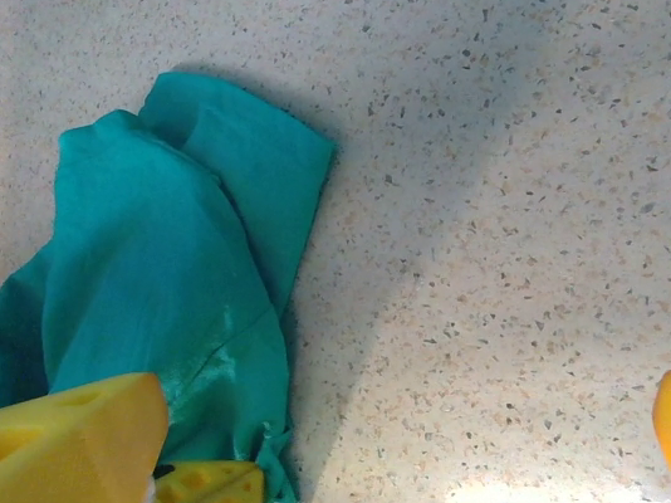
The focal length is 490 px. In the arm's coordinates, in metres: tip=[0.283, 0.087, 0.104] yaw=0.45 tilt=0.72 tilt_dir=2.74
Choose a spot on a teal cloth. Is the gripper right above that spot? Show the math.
Teal cloth: at (163, 273)
Where the gripper would land: (541, 326)
Gap right in the image ≈ -0.150 m
Gap up in the image ≈ 0.018 m
Image right, in the arm's axes = (cos(yaw), sin(yaw)) = (cos(0.45), sin(0.45)) = (0.900, 0.435)
Image up, in the arm's axes = (-sin(yaw), cos(yaw)) = (-0.435, 0.900)
Move = gap right * image right + gap up * image up = -0.150 * (0.900, 0.435) + 0.018 * (-0.435, 0.900) = (-0.143, -0.049) m
Goal = tip + move = (0.283, 0.087) + (-0.143, -0.049) = (0.140, 0.038) m
Length of the move = sqrt((-0.143)^2 + (-0.049)^2) = 0.151 m
Lined up (within 0.02 m)? 0.151 >= 0.02, so no
